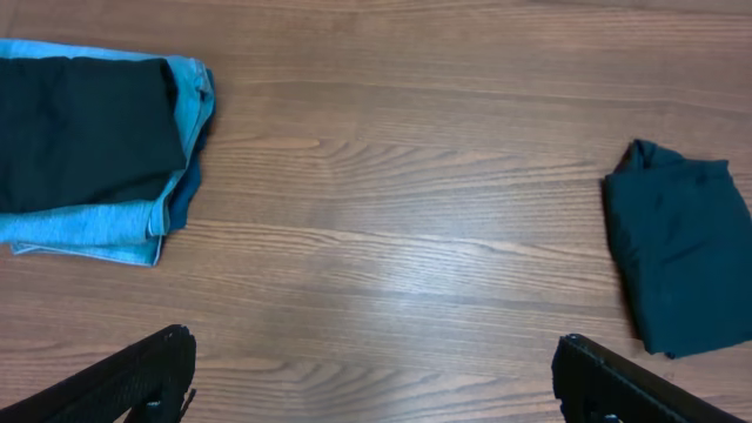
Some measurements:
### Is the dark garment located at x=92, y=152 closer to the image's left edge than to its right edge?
yes

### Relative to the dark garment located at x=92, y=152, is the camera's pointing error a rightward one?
yes

